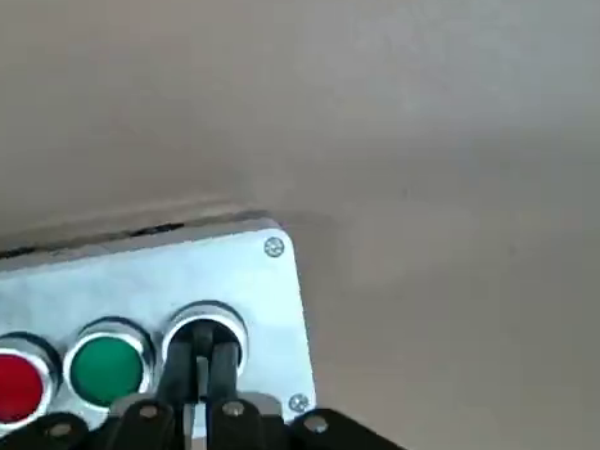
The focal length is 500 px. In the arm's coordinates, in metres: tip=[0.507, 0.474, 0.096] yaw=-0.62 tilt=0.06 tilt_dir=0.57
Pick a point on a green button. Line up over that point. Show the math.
Green button: pixel (105, 368)
Spot straight below the gripper: (213, 293)
Offset right in the image ≈ -0.033 m
Offset up in the image ≈ -0.002 m
Image right, in the arm's axes = (cos(yaw), sin(yaw)) = (cos(-0.62), sin(-0.62)) = (0.814, -0.581)
Image up, in the arm's axes = (-sin(yaw), cos(yaw)) = (0.581, 0.814)
Move = offset right · image right + offset up · image up = -0.033 · (0.814, -0.581) + (-0.002) · (0.581, 0.814) = (-0.028, 0.018) m
New position = tip + move = (0.507, 0.474) + (-0.028, 0.018) = (0.479, 0.492) m
Length of the move = √((-0.028)² + 0.018²) = 0.033 m
Lined up already (within 0.02 m)? 0.033 ≥ 0.02, so no
